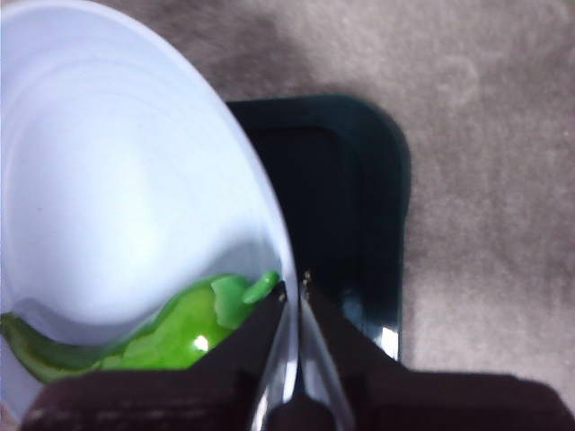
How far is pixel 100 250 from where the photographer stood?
17.4 cm

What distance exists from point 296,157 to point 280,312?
5.9 centimetres

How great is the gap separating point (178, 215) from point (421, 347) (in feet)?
0.328

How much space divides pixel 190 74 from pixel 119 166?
5.5cm

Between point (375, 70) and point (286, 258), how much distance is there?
6.5 centimetres

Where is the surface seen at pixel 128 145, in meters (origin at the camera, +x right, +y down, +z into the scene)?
(-0.064, -0.027, 0.158)

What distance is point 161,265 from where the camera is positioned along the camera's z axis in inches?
6.44

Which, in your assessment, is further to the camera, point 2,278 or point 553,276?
point 2,278

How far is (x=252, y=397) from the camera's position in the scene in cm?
7.2

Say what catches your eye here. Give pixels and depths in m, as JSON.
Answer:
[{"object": "pepper", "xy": [179, 336], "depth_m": 0.135}, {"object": "plate", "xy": [136, 179], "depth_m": 0.160}]

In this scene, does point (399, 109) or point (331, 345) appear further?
point (399, 109)

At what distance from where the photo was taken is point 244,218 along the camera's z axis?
141 mm

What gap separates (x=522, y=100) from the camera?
0.112 meters

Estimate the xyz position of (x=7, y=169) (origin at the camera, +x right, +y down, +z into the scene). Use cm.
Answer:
(-12.6, -2.0, 17.9)

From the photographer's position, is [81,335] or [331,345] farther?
[81,335]

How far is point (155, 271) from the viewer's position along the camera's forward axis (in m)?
0.165

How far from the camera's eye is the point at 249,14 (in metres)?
0.145

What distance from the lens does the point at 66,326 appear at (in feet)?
0.604
